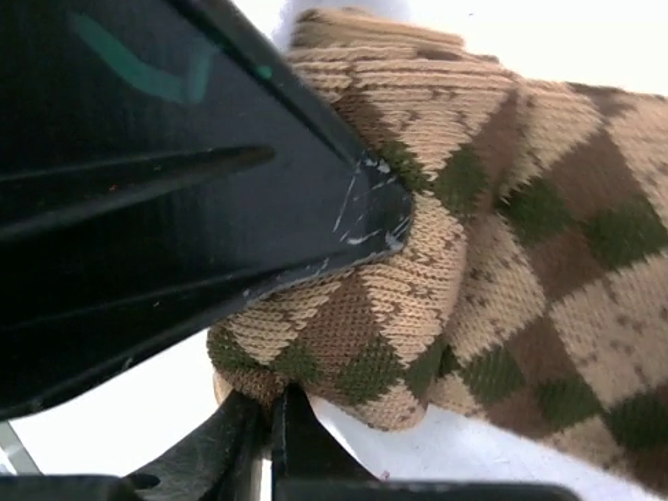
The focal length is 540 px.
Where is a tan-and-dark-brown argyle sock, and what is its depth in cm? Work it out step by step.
Pixel: (543, 308)
Edge pixels: (448, 408), (533, 82)
Size in the image = √((533 − 448)² + (408 − 82)²) = 337 px
Physical size ≈ 7.1 cm
Distance from the camera = focal length × physical size / size in the image = 540 × 7.1 / 337 = 11.4 cm
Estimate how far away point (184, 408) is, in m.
0.189
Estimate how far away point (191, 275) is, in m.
0.082
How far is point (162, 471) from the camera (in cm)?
7.9
